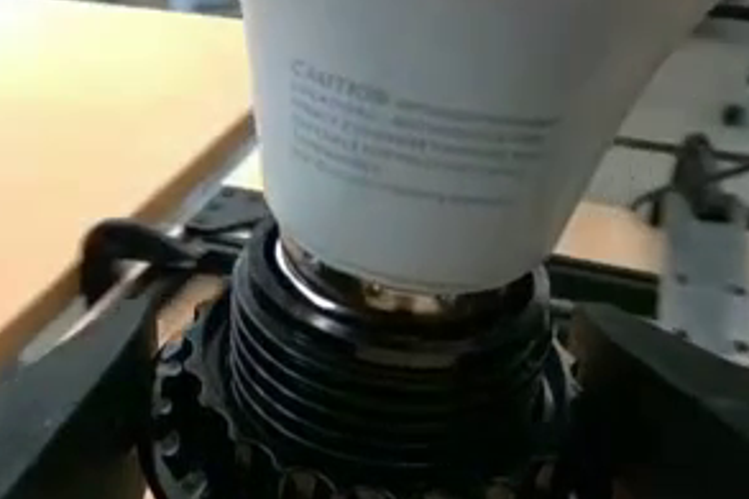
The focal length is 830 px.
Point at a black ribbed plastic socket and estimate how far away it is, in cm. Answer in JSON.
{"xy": [377, 479], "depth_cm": 8.4}
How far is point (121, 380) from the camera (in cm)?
8.7
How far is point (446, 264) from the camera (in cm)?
7.6
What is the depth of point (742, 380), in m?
0.081
